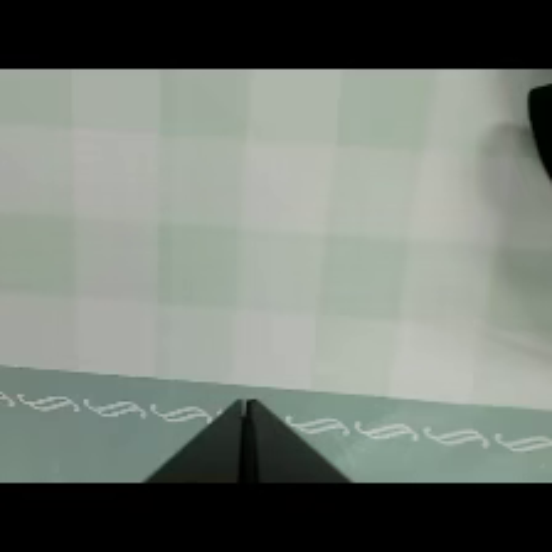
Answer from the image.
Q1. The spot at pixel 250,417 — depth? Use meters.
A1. Estimated at 0.18 meters.

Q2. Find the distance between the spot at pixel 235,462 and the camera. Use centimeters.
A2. 16 centimeters, roughly.

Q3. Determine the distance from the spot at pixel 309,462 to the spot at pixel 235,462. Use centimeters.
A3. About 2 centimeters, straight-line.

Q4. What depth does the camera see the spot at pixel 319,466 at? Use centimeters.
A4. Its depth is about 14 centimeters.

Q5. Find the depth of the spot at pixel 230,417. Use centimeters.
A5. 18 centimeters or so.

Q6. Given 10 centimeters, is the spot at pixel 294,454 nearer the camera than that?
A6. No.

